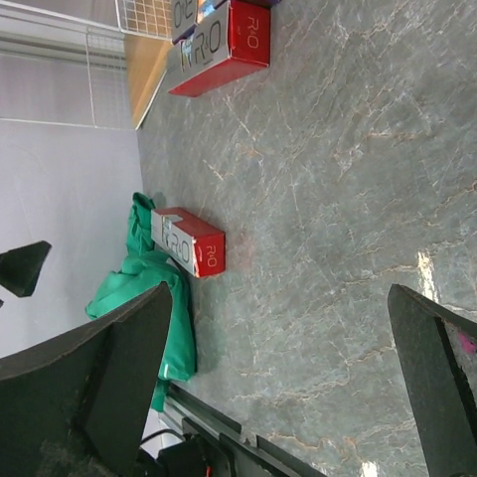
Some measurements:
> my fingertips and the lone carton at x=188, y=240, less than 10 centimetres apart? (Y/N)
N
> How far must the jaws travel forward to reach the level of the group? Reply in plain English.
Only counting the approach direction, the group is forward of the fingertip plane by 26.4 centimetres.
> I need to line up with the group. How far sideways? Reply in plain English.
Measured left/right from the fingertips, the group sits 5.0 centimetres to the left.
